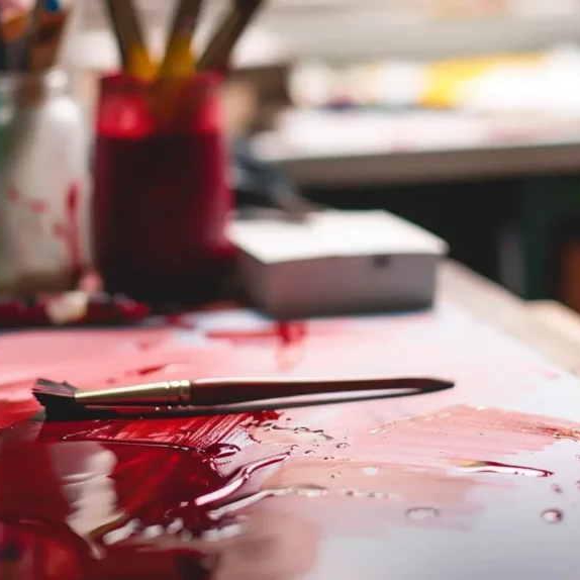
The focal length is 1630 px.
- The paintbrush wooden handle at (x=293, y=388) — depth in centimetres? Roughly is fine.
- The distance between the camera and the paintbrush wooden handle at (x=293, y=388) comes out to 75 cm.
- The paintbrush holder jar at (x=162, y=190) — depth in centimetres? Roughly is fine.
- The distance between the camera and the paintbrush holder jar at (x=162, y=190) comes out to 89 cm.
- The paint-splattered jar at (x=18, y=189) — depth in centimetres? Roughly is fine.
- The distance between the camera and the paint-splattered jar at (x=18, y=189) comes out to 88 cm.
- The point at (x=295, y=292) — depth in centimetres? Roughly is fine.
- The distance between the camera and the point at (x=295, y=292) comes out to 88 cm.
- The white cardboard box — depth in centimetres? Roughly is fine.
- The distance between the camera and the white cardboard box comes out to 88 cm.
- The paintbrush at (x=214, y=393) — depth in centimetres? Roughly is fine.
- The distance between the camera and the paintbrush at (x=214, y=393) comes out to 74 cm.
